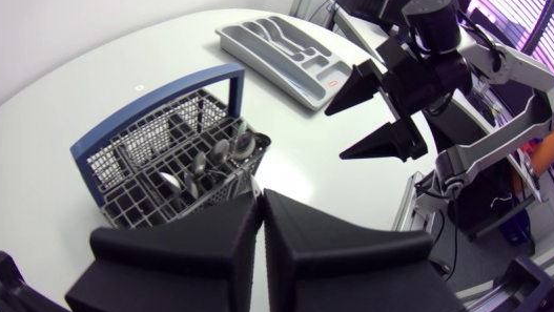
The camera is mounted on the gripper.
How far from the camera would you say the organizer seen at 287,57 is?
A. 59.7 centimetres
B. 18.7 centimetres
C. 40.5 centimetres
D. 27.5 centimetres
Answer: A. 59.7 centimetres
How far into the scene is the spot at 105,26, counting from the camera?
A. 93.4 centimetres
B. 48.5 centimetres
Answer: B. 48.5 centimetres
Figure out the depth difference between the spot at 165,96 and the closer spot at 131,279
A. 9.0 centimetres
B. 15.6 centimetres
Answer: B. 15.6 centimetres
